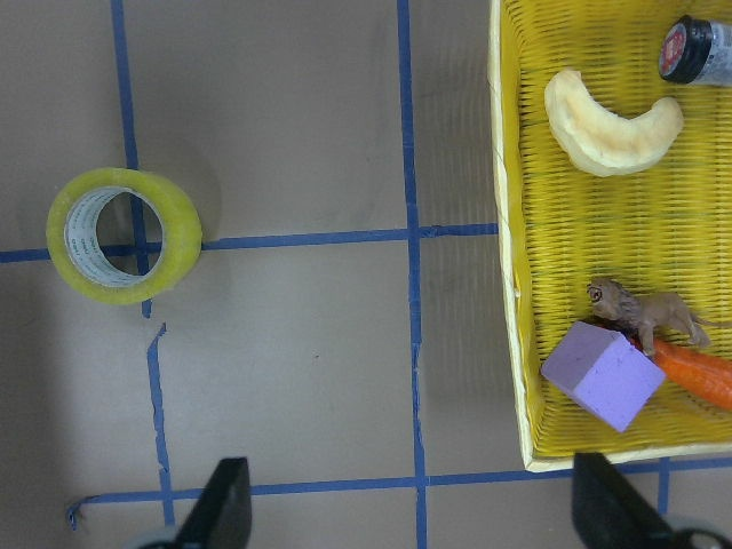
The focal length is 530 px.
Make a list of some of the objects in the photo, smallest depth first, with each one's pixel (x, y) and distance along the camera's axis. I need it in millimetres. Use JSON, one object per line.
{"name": "purple block", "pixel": [597, 367], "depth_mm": 416}
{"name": "yellow tape roll", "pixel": [73, 248], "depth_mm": 430}
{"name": "brown lion figurine", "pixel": [610, 300], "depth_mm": 445}
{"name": "orange carrot", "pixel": [708, 378], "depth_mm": 451}
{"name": "yellow basket", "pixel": [667, 227], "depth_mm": 469}

